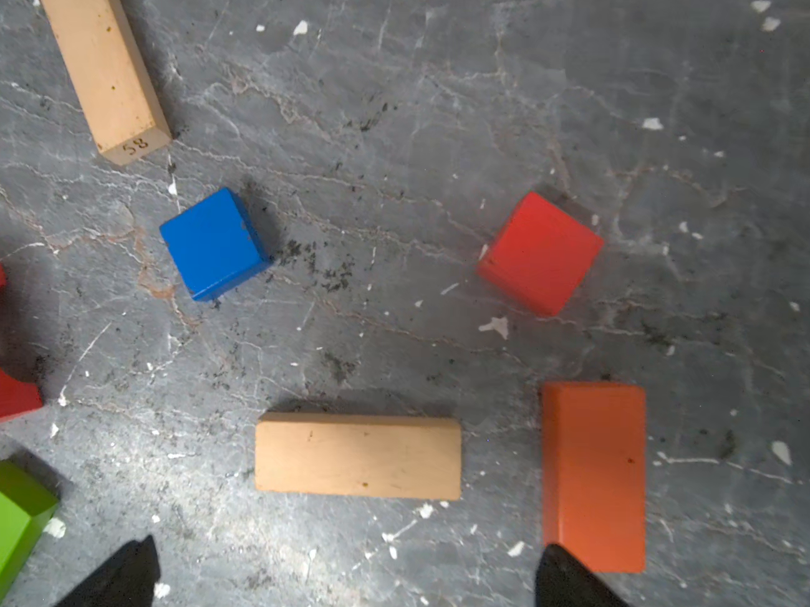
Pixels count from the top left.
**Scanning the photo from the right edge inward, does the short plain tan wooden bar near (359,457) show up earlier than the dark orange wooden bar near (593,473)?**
no

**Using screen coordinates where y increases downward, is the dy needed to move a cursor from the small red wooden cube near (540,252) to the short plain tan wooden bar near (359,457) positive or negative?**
positive

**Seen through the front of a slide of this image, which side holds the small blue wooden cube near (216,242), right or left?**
left

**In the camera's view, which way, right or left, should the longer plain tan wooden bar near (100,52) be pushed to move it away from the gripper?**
left

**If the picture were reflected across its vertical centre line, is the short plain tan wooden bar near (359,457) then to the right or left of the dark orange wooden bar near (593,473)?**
right

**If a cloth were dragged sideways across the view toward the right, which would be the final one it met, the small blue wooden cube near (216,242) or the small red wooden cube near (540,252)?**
the small red wooden cube

